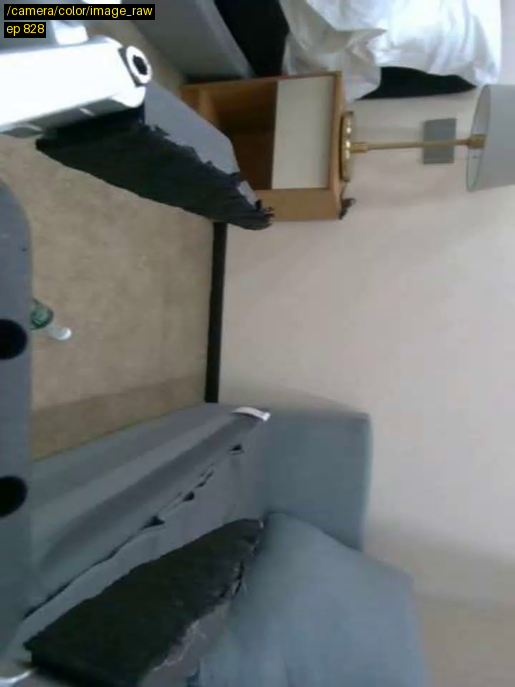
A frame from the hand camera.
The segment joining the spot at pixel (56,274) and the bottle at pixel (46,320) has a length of 15.5 centimeters.
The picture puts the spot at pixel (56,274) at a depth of 83.8 centimeters.
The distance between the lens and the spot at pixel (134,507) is 57.1 centimeters.
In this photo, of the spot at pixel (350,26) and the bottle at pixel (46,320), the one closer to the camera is the bottle at pixel (46,320).
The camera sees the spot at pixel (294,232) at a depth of 154.2 centimeters.
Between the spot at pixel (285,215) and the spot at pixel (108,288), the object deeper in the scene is the spot at pixel (285,215).
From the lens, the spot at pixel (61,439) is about 88.7 centimeters away.
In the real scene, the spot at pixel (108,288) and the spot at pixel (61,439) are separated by 42.5 centimeters, point to point.
